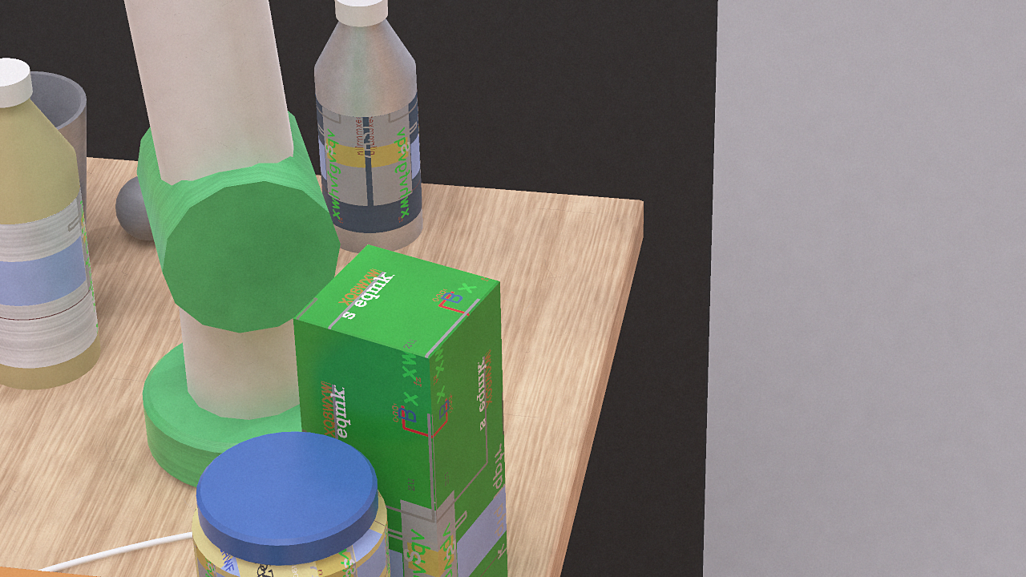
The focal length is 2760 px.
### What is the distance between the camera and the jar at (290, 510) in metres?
From where the picture was taken, the jar at (290, 510) is about 1.20 m away.

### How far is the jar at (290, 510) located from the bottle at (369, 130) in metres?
The jar at (290, 510) and the bottle at (369, 130) sit about 0.43 m from each other.

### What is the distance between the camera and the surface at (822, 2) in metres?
The distance between the lens and the surface at (822, 2) is 3.70 m.

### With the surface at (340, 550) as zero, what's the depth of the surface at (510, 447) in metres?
Relative to the camera, the surface at (510, 447) is deeper than the surface at (340, 550) by 0.29 m.

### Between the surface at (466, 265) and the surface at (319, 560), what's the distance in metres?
Measured point to point, the surface at (466, 265) and the surface at (319, 560) are 0.46 m apart.

